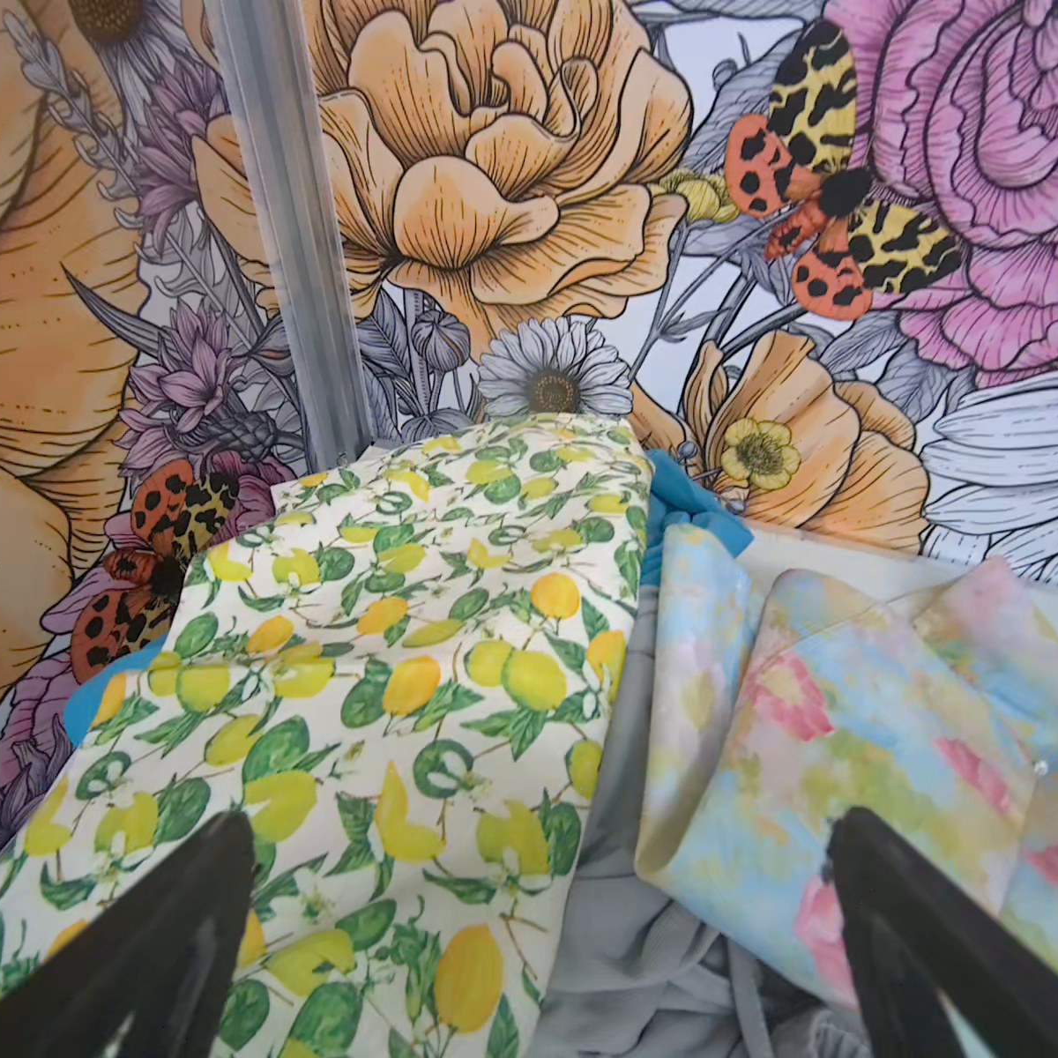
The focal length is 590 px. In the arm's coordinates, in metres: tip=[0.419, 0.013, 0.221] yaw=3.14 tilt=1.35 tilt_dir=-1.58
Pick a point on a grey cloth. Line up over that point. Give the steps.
Grey cloth: pixel (657, 989)
Where the gripper would land: (523, 1042)
Offset right in the image ≈ 0.046 m
Offset up in the image ≈ 0.020 m
Image right, in the arm's axes = (cos(yaw), sin(yaw)) = (cos(3.14), sin(3.14)) = (-1.000, 0.002)
Image up, in the arm's axes = (-sin(yaw), cos(yaw)) = (-0.002, -1.000)
Move = offset right × image right + offset up × image up = 0.046 × (-1.000, 0.002) + 0.020 × (-0.002, -1.000) = (-0.046, -0.020) m
New position = tip + move = (0.419, 0.013) + (-0.046, -0.020) = (0.373, -0.007) m
Distance to move = √((-0.046)² + (-0.020)²) = 0.050 m
Lined up already (within 0.02 m)? 0.050 ≥ 0.02, so no
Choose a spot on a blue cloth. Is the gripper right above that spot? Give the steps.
Blue cloth: pixel (674, 490)
Where the gripper would land: (523, 1042)
Offset right in the image ≈ 0.097 m
Offset up in the image ≈ 0.274 m
Image right, in the arm's axes = (cos(yaw), sin(yaw)) = (cos(3.14), sin(3.14)) = (-1.000, 0.002)
Image up, in the arm's axes = (-sin(yaw), cos(yaw)) = (-0.002, -1.000)
Move = offset right × image right + offset up × image up = 0.097 × (-1.000, 0.002) + 0.274 × (-0.002, -1.000) = (-0.098, -0.274) m
New position = tip + move = (0.419, 0.013) + (-0.098, -0.274) = (0.321, -0.261) m
Distance to move = √((-0.098)² + (-0.274)²) = 0.291 m
Lined up (within 0.02 m)? 0.291 ≥ 0.02, so no
